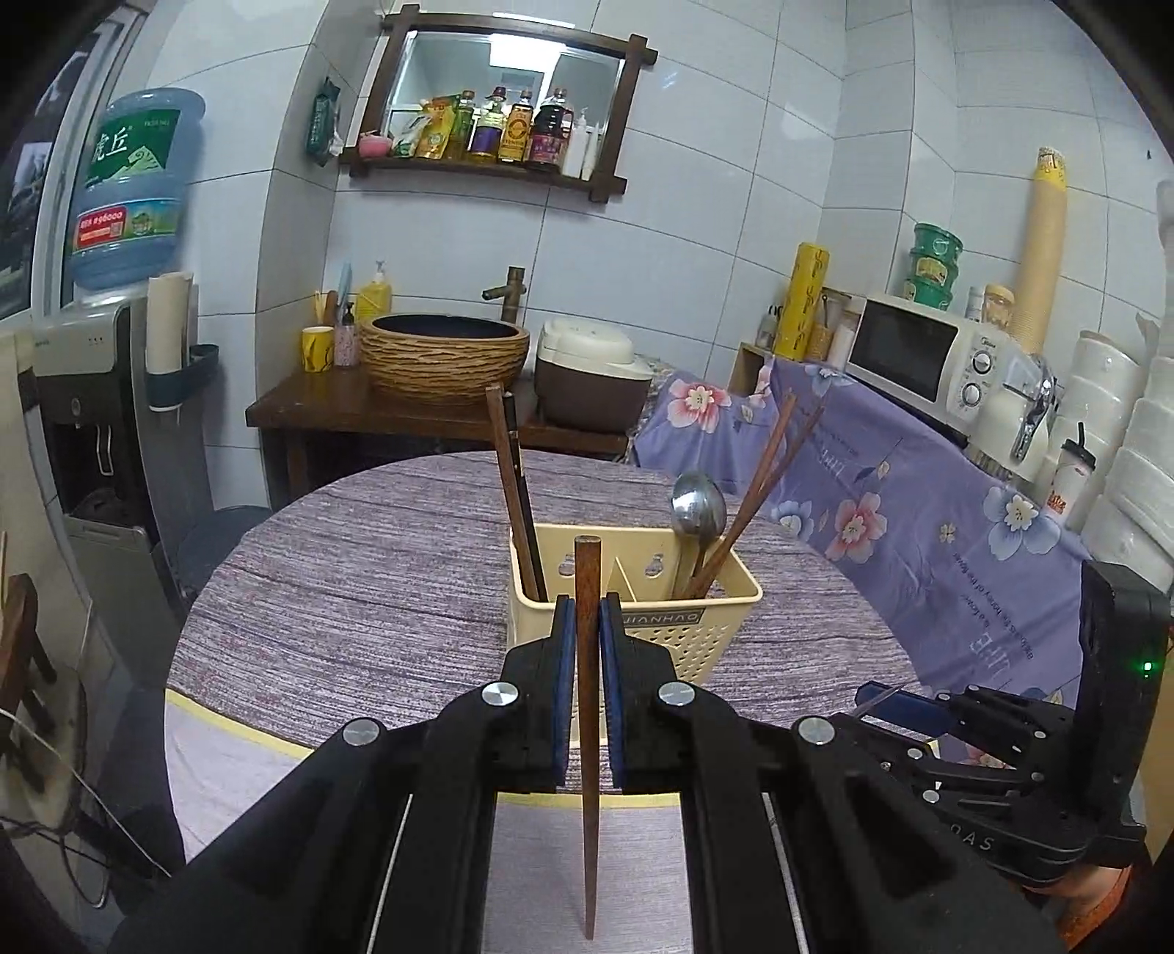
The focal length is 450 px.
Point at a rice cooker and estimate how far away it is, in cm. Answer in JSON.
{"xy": [593, 382], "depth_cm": 80.3}
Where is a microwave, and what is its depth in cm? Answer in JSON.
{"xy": [939, 362], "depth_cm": 73.0}
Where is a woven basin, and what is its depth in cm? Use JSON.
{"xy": [438, 359], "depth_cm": 77.6}
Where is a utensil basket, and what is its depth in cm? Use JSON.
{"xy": [646, 564], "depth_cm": 29.7}
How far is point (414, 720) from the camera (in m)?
0.28
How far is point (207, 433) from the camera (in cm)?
73.1
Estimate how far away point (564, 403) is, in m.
0.84
